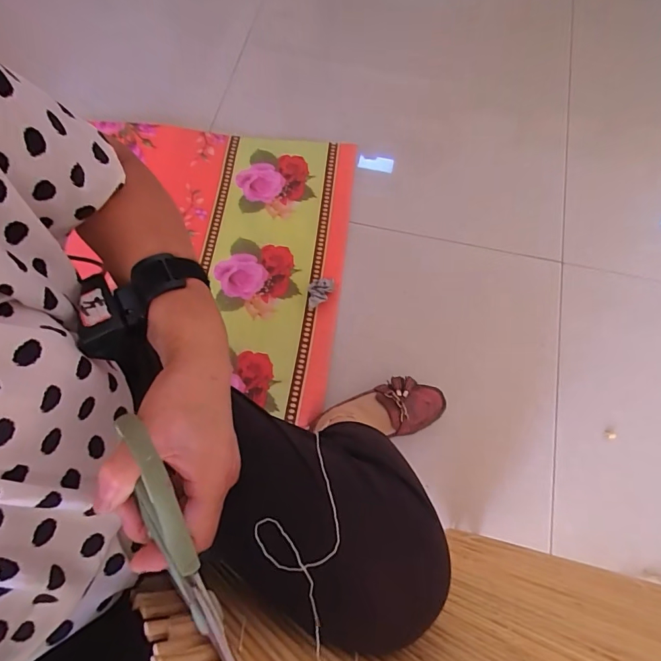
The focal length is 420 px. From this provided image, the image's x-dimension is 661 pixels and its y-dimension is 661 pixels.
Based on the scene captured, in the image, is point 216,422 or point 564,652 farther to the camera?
point 564,652

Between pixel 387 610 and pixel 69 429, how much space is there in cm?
24.6

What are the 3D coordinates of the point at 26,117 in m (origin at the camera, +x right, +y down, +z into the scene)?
(-0.188, -0.132, 0.263)

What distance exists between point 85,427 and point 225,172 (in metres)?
0.75

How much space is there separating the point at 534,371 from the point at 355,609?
651 mm

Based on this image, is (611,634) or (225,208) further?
(225,208)

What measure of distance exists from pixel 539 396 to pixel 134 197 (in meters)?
0.75

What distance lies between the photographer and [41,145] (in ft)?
0.89

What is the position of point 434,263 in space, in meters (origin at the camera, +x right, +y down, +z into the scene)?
(0.217, -0.140, 0.885)

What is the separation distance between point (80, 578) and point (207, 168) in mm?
836

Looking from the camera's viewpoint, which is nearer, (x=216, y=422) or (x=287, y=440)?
(x=216, y=422)

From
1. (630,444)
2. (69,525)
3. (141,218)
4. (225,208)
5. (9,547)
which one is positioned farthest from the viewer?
(225,208)

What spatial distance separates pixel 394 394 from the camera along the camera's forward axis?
717 millimetres

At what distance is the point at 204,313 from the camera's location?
1.019 ft

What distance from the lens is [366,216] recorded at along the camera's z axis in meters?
0.92

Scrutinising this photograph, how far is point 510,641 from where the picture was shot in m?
0.32

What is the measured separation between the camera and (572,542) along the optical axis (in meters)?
0.70

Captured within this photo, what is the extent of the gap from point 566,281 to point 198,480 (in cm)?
80.7

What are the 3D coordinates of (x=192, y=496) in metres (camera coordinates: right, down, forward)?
(-0.082, 0.098, 0.252)

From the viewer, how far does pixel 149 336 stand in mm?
333

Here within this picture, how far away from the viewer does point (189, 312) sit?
307mm

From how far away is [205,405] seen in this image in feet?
0.88

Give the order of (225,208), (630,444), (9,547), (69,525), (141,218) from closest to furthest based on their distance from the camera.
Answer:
(9,547) → (69,525) → (141,218) → (630,444) → (225,208)
